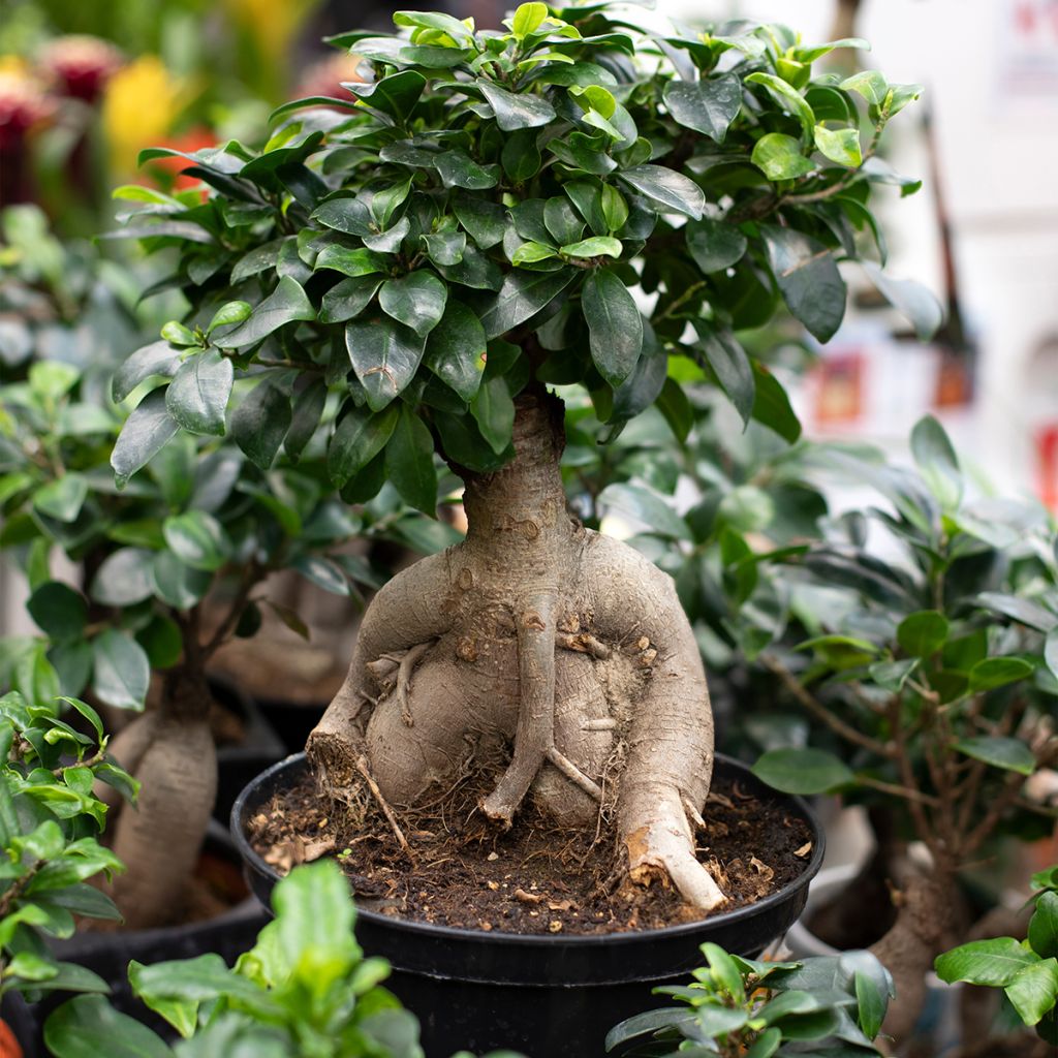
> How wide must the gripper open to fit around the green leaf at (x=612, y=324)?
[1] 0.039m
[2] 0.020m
2
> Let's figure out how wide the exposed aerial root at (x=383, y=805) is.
0.004m.
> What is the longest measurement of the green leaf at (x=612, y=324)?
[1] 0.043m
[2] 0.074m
1
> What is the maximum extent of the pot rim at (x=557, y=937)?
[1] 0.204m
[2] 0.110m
1
